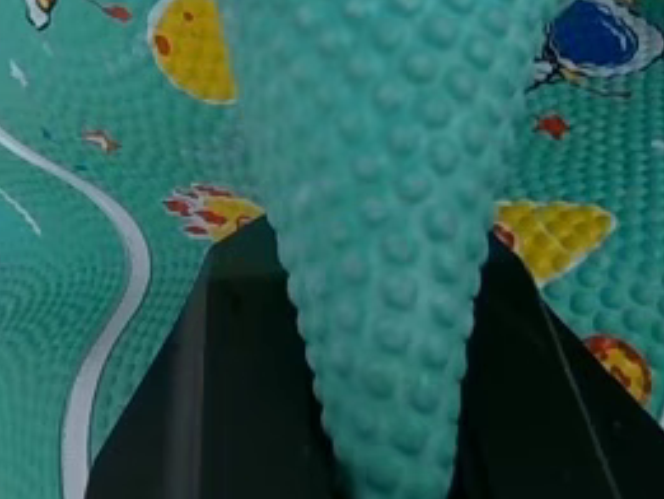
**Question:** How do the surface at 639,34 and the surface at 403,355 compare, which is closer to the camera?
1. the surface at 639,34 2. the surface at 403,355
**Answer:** 2

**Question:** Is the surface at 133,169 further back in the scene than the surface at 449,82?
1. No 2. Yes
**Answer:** 2

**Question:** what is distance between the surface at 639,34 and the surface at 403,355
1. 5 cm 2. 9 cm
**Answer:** 2

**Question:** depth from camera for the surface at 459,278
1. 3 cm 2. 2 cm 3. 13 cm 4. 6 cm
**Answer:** 4

